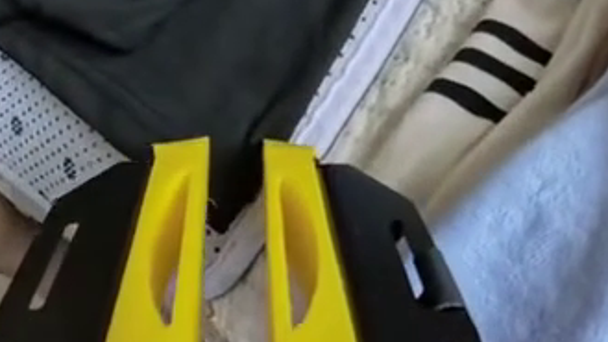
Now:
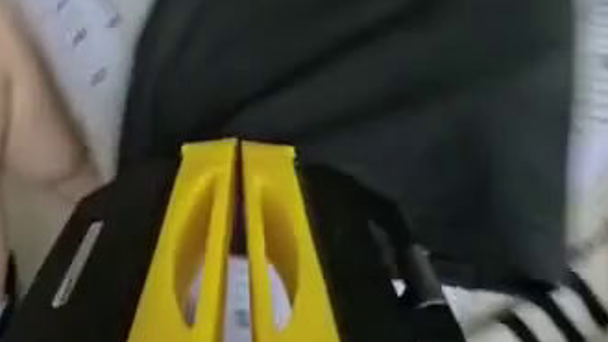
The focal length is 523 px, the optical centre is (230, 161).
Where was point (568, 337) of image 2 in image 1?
[519, 79]
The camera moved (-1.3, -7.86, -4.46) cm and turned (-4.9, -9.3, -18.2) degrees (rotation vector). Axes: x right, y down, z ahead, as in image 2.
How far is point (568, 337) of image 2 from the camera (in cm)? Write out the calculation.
In image 1: (519, 79)
Lens distortion: too large to triangulate
Estimated depth ~ 18.7 cm
